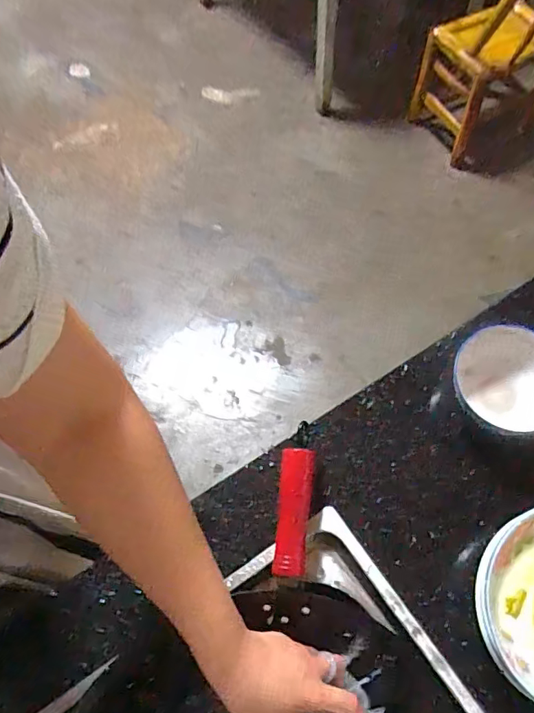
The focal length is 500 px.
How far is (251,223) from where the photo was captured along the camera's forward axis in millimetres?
1767

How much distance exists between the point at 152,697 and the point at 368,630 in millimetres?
213

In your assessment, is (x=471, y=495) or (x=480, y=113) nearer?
(x=471, y=495)

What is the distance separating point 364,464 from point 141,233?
52.63 inches

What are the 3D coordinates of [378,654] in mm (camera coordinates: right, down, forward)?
(107, 286, 434)

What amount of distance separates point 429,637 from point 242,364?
3.541ft

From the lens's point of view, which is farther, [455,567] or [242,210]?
[242,210]

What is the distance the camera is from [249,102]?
6.496 ft

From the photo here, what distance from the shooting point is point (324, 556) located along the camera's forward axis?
1.573ft

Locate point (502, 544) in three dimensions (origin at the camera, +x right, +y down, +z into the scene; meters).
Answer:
(0.215, 0.171, 0.415)

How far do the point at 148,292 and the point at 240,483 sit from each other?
1159 millimetres

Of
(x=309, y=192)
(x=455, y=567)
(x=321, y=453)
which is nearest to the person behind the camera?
(x=455, y=567)

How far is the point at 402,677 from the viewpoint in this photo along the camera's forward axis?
42.4 centimetres

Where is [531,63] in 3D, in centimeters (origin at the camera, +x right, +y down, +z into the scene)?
(82.9, -88.3, 163.0)

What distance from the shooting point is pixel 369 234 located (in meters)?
1.675

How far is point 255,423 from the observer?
1372 mm

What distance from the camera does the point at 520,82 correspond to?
5.613ft

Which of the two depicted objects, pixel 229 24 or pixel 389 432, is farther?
pixel 229 24

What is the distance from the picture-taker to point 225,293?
63.85 inches

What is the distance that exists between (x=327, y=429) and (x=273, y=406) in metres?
0.860

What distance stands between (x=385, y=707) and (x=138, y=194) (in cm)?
169.2

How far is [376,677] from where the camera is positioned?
0.432 metres

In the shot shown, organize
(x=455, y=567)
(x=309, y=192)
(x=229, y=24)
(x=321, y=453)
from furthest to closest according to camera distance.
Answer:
(x=229, y=24)
(x=309, y=192)
(x=321, y=453)
(x=455, y=567)
